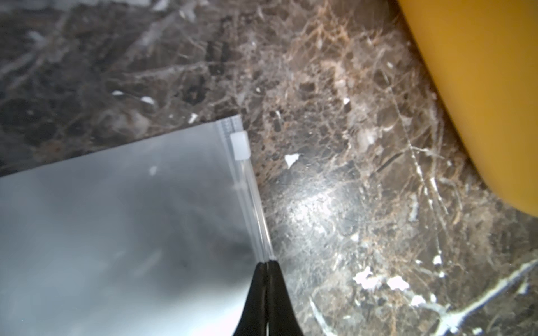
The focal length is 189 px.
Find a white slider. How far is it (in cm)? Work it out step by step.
Position in the image: (239, 145)
Edge pixels: (238, 132), (243, 159)
Apparent size = sqrt((243 - 238)^2 + (159 - 132)^2) = 27 px
Physical size: about 1.3 cm
Distance = focal length * physical size / apparent size = 189 * 1.3 / 27 = 9.1 cm
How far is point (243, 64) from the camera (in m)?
0.087
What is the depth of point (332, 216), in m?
0.103
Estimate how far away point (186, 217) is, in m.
0.093
